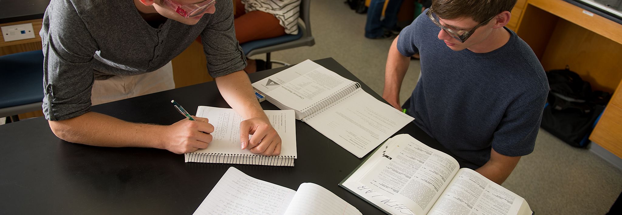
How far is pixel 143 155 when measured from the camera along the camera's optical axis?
1.00 meters

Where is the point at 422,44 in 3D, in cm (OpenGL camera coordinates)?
(38, 22, -141)

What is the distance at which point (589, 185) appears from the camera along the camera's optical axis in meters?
2.21

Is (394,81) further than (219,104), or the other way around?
(394,81)

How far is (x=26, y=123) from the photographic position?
106cm

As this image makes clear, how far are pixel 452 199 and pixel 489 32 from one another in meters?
0.49

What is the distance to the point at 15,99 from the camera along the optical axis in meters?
1.49

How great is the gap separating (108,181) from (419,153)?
74cm

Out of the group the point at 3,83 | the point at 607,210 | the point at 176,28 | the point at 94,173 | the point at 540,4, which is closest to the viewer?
the point at 94,173

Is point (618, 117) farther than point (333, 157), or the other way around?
point (618, 117)

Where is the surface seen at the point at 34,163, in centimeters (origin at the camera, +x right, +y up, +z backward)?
(-64, -13, -95)

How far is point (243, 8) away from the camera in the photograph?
238cm

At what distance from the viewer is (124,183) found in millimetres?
917

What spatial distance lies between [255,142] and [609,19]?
205cm

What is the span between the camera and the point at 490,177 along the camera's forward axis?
1179mm

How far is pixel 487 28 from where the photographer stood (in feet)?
3.57

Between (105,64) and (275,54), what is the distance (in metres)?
2.02

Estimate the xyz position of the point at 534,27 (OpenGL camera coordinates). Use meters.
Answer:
(1.50, 0.54, -2.76)

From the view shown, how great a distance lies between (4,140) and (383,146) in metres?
0.94

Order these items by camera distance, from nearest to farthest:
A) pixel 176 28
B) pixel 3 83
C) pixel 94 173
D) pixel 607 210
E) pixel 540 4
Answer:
pixel 94 173
pixel 176 28
pixel 3 83
pixel 607 210
pixel 540 4

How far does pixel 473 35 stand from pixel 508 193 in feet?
1.37

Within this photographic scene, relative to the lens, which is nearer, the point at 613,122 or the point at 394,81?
the point at 394,81

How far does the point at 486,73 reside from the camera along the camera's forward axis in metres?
1.20
